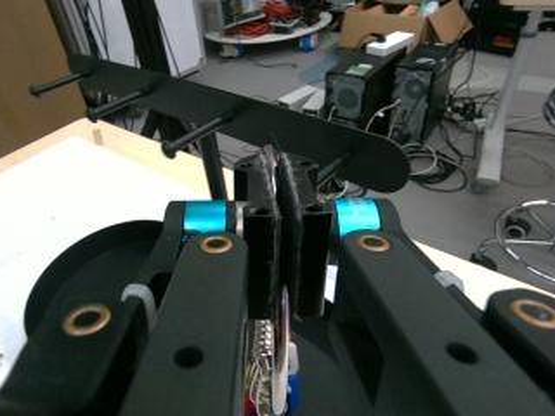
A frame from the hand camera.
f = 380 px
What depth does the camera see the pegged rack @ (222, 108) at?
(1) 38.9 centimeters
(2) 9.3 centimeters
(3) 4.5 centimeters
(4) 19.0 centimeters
4
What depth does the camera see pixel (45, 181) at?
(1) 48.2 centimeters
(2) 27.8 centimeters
1
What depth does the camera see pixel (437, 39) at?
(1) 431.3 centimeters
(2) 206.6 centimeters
2
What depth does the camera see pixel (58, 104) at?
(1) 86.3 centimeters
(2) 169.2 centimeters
2
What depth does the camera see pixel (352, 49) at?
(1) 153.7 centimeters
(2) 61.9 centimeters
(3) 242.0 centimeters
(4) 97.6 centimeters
3
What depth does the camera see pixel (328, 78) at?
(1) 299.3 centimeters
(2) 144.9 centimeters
2
